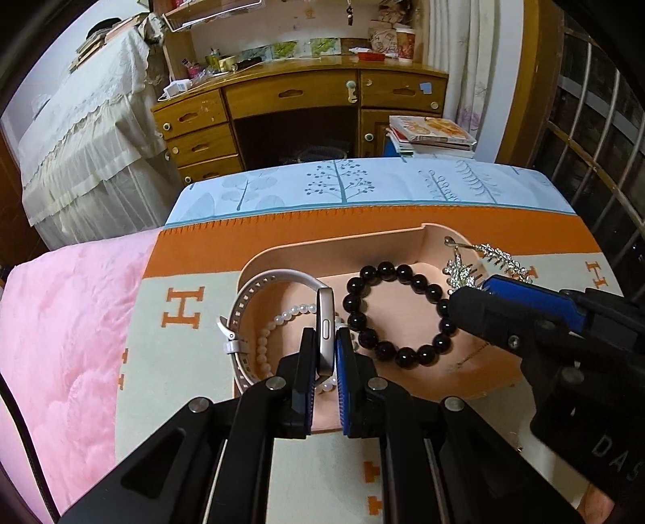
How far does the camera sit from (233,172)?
0.995 meters

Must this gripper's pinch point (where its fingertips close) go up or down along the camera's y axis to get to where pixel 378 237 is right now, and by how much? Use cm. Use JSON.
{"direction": "up", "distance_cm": 6.2}

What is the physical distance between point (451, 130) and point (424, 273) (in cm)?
68.8

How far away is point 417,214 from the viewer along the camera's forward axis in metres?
0.252

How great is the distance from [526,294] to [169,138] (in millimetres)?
1189

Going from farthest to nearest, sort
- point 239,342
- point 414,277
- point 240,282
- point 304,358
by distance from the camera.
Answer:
point 414,277 > point 240,282 > point 239,342 > point 304,358

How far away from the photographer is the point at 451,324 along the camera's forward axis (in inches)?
6.50

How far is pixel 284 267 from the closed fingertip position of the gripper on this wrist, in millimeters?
79

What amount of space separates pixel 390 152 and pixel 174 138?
883 mm

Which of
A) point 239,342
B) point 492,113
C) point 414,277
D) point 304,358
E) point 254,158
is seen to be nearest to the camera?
point 304,358

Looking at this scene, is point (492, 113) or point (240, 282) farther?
point (492, 113)

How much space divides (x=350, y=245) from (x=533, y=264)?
0.217 meters

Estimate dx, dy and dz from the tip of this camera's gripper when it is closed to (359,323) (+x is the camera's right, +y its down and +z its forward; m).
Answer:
(0.028, 0.001, 0.045)

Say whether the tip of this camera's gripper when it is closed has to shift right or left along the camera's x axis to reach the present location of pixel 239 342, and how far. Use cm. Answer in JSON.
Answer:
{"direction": "left", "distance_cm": 4.9}

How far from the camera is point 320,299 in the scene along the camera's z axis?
11.6cm

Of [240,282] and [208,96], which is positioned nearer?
[240,282]

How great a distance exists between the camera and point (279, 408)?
0.073 m

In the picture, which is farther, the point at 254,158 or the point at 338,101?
the point at 254,158

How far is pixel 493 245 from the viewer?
221 millimetres

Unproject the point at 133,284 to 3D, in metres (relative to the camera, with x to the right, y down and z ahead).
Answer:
(-0.375, 0.022, 0.392)

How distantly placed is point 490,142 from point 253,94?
0.914 meters

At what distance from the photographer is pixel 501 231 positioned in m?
0.231

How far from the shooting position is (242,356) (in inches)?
5.53

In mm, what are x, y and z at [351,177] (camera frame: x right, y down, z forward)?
(40, -123, 302)

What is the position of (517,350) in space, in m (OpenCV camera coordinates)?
(0.067, 0.026, 0.062)

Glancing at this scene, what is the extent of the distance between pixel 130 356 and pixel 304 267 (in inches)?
7.73

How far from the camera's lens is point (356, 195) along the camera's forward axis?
28.0 cm
